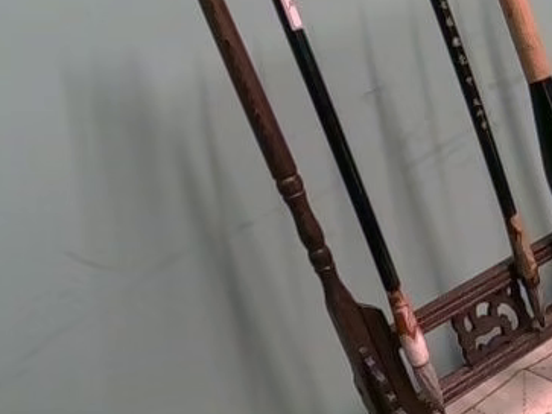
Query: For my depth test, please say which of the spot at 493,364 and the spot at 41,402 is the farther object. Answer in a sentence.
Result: Of the spot at 493,364 and the spot at 41,402, the camera is farther from the spot at 41,402.
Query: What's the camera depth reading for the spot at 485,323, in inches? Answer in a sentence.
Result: The image puts the spot at 485,323 at a depth of 12.3 inches.
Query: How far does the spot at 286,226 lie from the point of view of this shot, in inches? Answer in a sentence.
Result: The distance from the camera to the spot at 286,226 is 15.4 inches.
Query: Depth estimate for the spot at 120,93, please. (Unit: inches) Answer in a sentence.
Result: The spot at 120,93 lies at roughly 13.9 inches from the camera.
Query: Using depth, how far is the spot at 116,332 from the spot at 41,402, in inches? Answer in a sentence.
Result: The estimated distance from the spot at 41,402 to the spot at 116,332 is 2.3 inches.
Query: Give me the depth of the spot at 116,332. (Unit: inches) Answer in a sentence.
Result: The distance between the lens and the spot at 116,332 is 14.5 inches.
